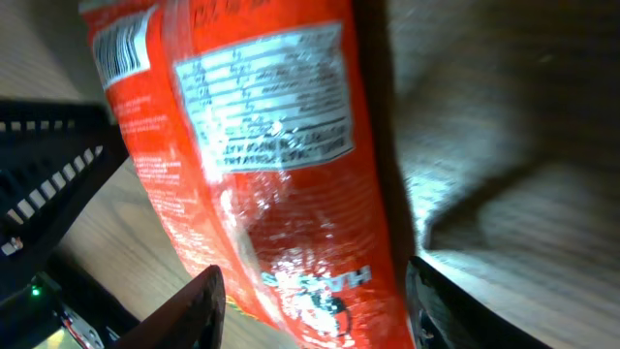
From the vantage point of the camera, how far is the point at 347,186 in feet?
0.270

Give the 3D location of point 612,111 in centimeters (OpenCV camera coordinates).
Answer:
(6.2, -1.3, 6.4)

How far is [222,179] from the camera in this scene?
0.087 m

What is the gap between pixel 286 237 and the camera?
8.9 cm

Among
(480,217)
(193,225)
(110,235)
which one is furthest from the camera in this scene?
(110,235)

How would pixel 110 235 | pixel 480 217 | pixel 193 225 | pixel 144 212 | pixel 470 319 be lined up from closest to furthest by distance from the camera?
pixel 470 319
pixel 480 217
pixel 193 225
pixel 144 212
pixel 110 235

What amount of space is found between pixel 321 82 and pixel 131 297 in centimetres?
31.7

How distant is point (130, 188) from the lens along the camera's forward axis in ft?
0.641

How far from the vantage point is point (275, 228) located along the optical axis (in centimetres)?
8.8

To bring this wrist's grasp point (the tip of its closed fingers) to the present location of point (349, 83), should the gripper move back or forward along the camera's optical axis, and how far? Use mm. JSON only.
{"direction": "back", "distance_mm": 19}

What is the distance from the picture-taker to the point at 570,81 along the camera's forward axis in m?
0.065

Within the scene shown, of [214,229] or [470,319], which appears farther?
[214,229]

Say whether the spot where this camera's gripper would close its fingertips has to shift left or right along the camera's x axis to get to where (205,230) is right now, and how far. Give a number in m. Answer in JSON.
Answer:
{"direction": "left", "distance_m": 0.034}

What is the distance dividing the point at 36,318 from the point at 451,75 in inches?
18.20

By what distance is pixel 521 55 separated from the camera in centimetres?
6.7

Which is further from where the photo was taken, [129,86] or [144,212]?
[144,212]

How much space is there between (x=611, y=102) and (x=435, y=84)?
0.034 meters

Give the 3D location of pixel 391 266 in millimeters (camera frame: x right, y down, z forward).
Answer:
(27, 30, 102)

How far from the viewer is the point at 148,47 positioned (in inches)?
3.24

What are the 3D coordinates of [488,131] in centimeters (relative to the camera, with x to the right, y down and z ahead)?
(4.5, -1.0, 7.7)

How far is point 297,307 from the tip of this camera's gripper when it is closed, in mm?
10

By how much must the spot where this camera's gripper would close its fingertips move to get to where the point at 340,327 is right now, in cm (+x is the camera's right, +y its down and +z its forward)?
(1.1, 1.4, 0.5)

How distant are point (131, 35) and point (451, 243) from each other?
11.0 cm

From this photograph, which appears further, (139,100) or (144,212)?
(144,212)

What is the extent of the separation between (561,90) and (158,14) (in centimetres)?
9.5

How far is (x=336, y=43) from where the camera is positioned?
7.1cm

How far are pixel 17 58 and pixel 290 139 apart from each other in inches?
9.07
